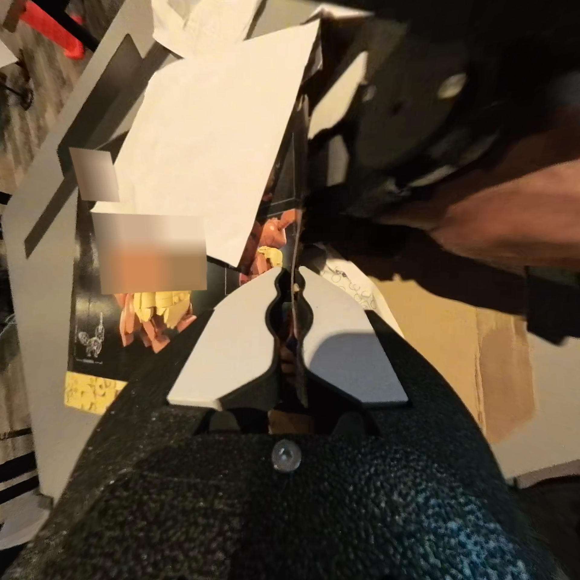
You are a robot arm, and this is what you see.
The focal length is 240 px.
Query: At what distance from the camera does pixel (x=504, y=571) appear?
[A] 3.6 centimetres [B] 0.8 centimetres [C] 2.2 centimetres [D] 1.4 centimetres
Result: A
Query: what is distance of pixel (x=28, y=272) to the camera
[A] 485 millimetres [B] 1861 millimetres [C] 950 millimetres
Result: A
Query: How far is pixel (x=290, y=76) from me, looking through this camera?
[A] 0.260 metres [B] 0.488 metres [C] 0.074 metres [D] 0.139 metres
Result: D
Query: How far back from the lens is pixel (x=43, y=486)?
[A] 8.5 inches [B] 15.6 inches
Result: B
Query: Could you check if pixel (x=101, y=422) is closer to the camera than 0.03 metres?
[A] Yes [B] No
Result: B
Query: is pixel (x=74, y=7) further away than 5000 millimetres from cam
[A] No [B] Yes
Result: A
